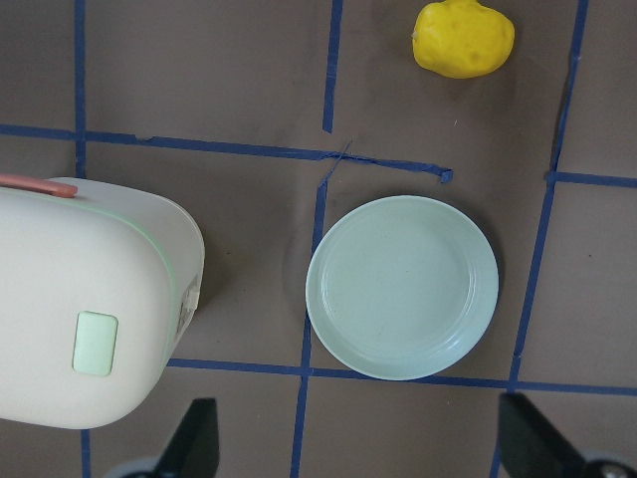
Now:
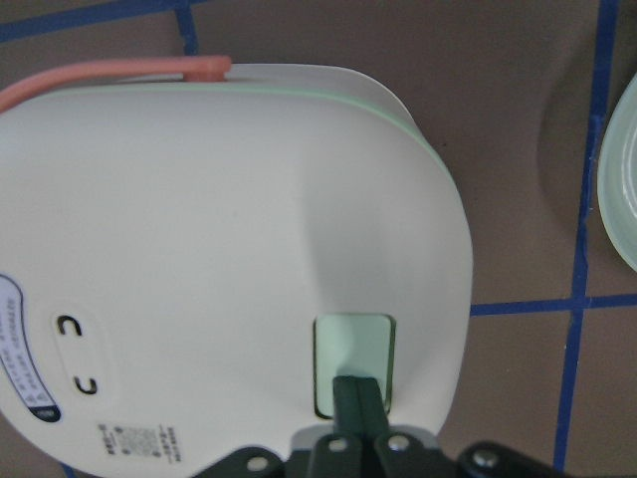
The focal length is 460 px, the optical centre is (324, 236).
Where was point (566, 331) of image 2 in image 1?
[298, 391]
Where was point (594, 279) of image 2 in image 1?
[315, 356]
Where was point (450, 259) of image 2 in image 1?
[151, 298]
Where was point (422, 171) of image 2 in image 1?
[145, 257]
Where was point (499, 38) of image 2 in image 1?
[263, 200]
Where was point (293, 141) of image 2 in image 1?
[85, 233]
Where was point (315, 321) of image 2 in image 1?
[78, 314]
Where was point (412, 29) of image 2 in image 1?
[215, 184]
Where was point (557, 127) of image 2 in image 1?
[293, 256]
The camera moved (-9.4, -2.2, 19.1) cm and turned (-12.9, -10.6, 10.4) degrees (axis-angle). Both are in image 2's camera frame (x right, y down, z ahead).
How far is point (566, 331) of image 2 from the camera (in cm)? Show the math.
Same point in image 1: (298, 391)
Lens distortion: small
Corrected for the turn = (298, 391) rotated by (12.9, 10.6, -10.4) degrees = (401, 278)
Shift in x = 401 − 566 = -165 px
Pixels from centre = 401 − 324 = 77 px
Depth = (focal length × move right − pixels from centre × move ahead) ÷ shift = (460 × (-9.4) − 77 × 19.1) ÷ (-165) = (-4324 − 1470.7) ÷ (-165) = -5794.7 ÷ (-165) = 35.1 cm
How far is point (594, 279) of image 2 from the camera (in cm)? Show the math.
Same point in image 1: (315, 356)
Lens distortion: small
Corrected for the turn = (315, 356) rotated by (12.9, 10.6, -10.4) degrees = (412, 243)
Shift in x = 412 − 594 = -182 px
Pixels from centre = 412 − 324 = 88 px
Depth = (focal length × move right − pixels from centre × move ahead) ÷ shift = (460 × (-9.4) − 88 × 19.1) ÷ (-182) = (-4324 − 1680.8) ÷ (-182) = -6004.8 ÷ (-182) = 33.0 cm
